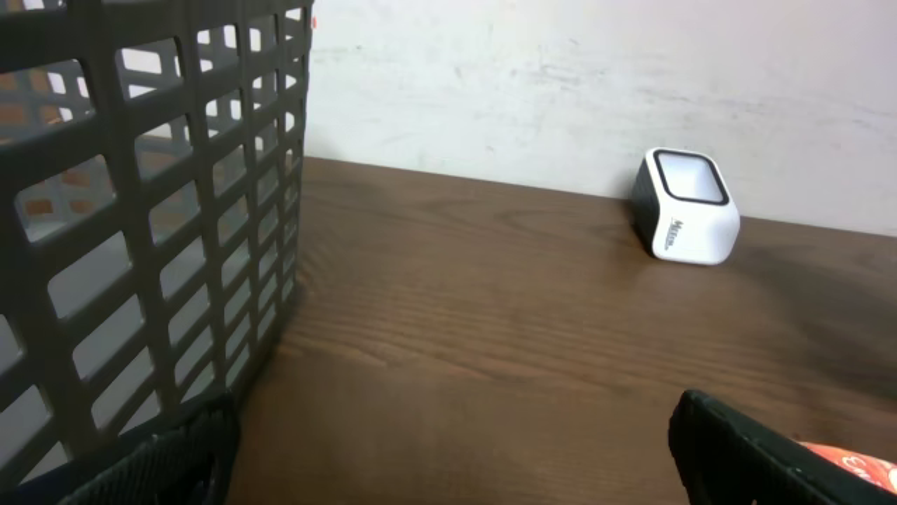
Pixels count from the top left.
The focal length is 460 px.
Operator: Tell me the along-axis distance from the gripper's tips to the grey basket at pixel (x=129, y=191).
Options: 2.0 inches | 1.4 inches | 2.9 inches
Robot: 2.0 inches
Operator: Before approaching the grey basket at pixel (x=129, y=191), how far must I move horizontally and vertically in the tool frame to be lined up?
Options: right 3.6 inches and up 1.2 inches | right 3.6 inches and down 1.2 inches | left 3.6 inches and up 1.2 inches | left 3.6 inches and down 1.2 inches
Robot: left 3.6 inches and up 1.2 inches
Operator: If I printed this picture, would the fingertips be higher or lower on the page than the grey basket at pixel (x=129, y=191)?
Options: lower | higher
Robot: lower
